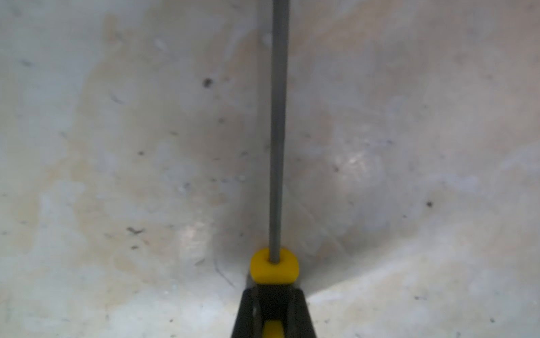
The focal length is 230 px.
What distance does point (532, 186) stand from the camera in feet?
0.278

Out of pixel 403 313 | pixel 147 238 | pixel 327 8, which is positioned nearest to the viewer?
pixel 327 8

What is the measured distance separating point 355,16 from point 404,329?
0.126 meters

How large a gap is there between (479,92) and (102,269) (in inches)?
5.71

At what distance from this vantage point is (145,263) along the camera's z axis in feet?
0.290

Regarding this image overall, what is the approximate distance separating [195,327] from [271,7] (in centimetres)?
12.1

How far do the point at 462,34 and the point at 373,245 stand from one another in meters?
0.068

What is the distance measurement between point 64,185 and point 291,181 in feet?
0.257

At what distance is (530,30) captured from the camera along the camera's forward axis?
0.219ft

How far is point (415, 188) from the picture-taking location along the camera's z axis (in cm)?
8.2

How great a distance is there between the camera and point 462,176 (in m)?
0.082

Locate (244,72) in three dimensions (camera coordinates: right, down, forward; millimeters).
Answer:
(-7, -26, 66)

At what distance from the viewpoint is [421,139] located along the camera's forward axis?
76mm

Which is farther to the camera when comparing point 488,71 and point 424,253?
point 424,253

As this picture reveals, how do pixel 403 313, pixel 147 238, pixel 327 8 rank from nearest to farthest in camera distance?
1. pixel 327 8
2. pixel 147 238
3. pixel 403 313

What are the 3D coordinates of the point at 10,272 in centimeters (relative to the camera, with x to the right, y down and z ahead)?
(-10.5, 3.9, 8.7)

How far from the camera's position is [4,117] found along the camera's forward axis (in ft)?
0.220

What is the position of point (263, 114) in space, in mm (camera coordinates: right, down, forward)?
(-2, -16, 71)

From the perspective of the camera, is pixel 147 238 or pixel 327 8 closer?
pixel 327 8

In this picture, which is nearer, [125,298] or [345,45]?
[345,45]

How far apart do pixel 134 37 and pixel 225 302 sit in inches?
3.79

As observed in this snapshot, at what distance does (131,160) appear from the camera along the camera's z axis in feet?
0.241

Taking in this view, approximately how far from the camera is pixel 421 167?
8.0cm
